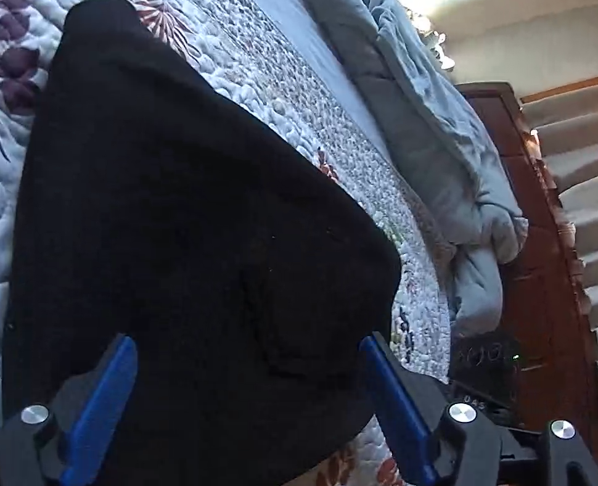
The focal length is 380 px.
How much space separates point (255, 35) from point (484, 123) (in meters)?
1.565

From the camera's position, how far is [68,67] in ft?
0.380

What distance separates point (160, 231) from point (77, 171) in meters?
0.039

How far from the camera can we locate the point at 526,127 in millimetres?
1541

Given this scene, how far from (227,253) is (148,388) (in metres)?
0.068

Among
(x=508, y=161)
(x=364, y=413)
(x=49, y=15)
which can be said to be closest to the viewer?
(x=49, y=15)

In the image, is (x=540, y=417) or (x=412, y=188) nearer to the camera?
(x=412, y=188)

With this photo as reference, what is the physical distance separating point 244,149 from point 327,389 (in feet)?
0.451

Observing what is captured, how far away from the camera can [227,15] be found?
0.357m

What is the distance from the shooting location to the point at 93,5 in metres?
0.133

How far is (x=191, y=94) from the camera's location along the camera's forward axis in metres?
0.153

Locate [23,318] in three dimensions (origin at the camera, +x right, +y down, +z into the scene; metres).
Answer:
(-0.083, 0.024, 0.091)

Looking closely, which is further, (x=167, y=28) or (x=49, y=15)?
(x=167, y=28)

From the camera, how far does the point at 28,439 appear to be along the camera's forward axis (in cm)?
5.5

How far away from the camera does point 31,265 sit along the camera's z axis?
0.097 m

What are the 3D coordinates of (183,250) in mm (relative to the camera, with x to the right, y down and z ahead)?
(-46, 3, 146)

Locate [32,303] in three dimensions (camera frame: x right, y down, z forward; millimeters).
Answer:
(-81, 19, 94)

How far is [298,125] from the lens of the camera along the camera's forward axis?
1.407ft

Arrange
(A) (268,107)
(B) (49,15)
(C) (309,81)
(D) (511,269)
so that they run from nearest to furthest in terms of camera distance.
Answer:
(B) (49,15), (A) (268,107), (C) (309,81), (D) (511,269)

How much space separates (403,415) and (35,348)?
10.6 centimetres

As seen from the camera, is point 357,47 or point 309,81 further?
point 357,47

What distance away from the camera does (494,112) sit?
1622 millimetres
